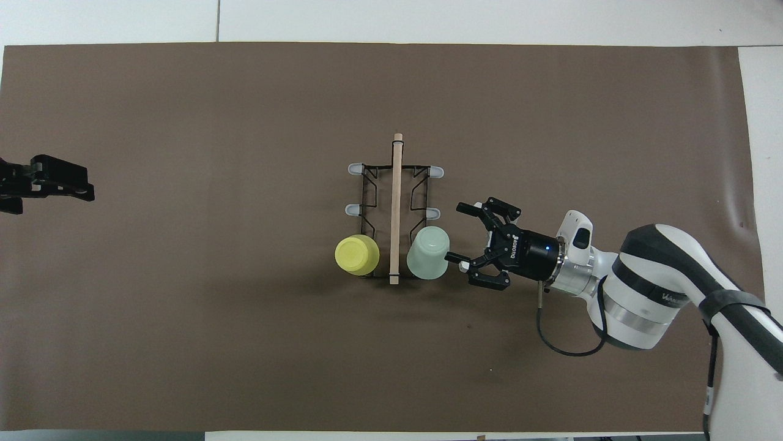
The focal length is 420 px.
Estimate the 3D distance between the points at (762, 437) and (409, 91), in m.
0.753
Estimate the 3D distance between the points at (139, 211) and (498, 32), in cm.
84.2
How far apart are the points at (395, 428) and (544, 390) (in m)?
0.300
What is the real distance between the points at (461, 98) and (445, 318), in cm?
45.9
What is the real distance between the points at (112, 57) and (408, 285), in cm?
79.2
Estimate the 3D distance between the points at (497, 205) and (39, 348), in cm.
92.2
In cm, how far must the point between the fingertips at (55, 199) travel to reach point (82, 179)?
8.9
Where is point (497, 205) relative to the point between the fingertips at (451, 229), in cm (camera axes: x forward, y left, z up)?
1.6, -7.8, 4.0
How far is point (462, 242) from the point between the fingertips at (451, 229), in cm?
18.2
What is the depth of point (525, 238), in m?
0.655
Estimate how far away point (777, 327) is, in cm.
42.5
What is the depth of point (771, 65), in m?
0.894
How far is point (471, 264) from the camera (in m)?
0.644
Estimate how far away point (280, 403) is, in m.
0.815
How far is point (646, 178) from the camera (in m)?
0.871
